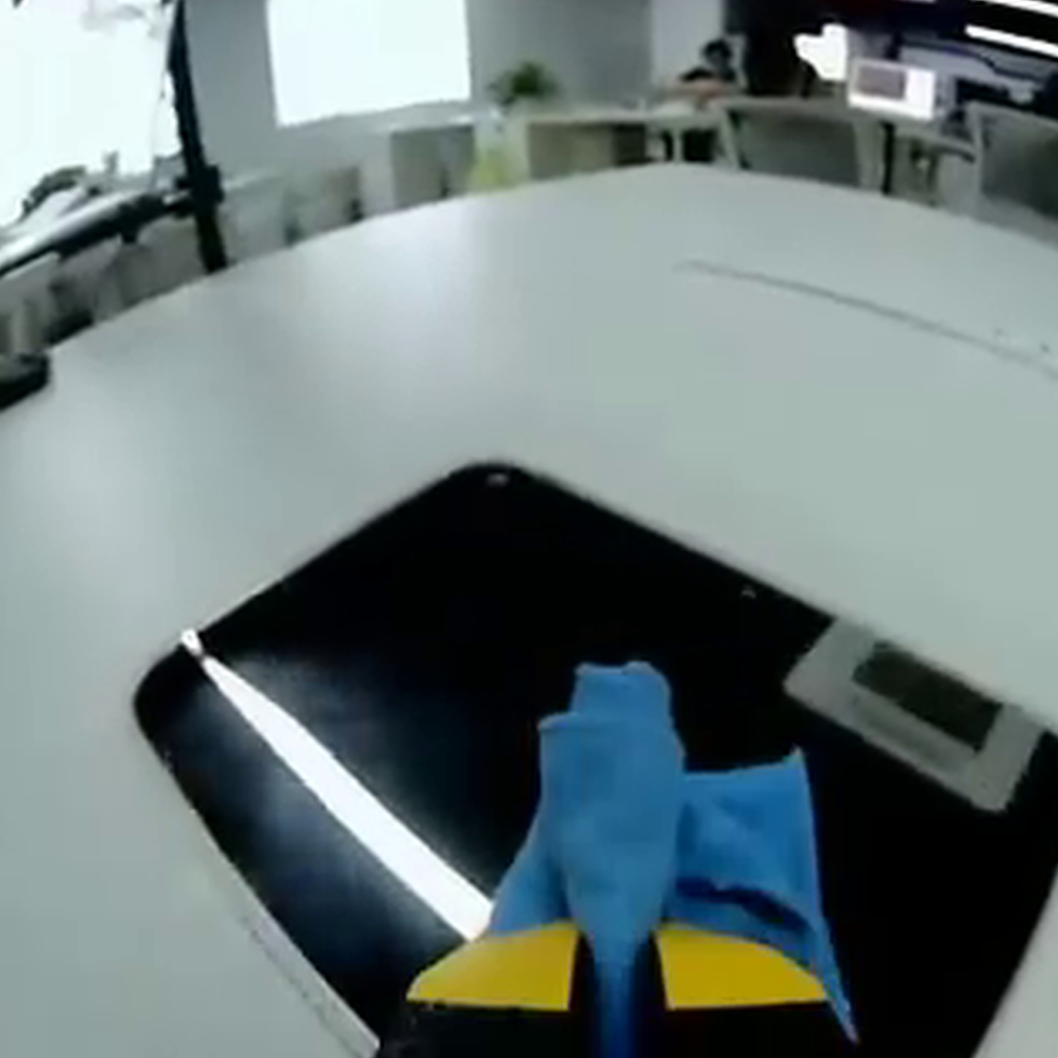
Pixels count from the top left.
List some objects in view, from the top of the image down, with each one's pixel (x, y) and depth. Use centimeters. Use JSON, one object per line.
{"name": "potted green plant", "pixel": [529, 82], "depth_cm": 350.8}
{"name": "computer monitor", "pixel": [898, 89], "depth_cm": 206.9}
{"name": "office chair", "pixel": [814, 142], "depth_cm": 161.3}
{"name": "office chair", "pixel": [324, 199], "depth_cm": 404.8}
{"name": "office chair", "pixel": [253, 216], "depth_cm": 370.3}

